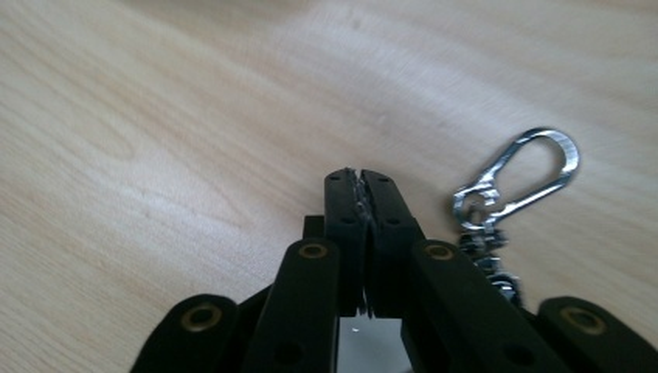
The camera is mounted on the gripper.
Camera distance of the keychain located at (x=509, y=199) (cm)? 11.4 centimetres
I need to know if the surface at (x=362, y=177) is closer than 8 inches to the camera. yes
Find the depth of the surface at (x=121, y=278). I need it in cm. 12.1 centimetres
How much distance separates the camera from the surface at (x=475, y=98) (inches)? 4.5 inches
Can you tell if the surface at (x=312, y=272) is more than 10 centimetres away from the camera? no
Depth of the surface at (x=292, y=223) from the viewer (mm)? 118 millimetres
